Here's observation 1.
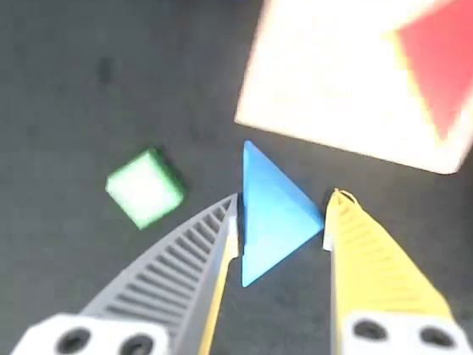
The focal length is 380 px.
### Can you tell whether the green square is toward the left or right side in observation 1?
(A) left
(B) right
(A)

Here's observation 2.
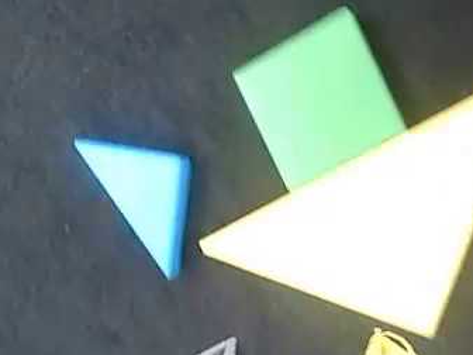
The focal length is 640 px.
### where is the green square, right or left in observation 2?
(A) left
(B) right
(B)

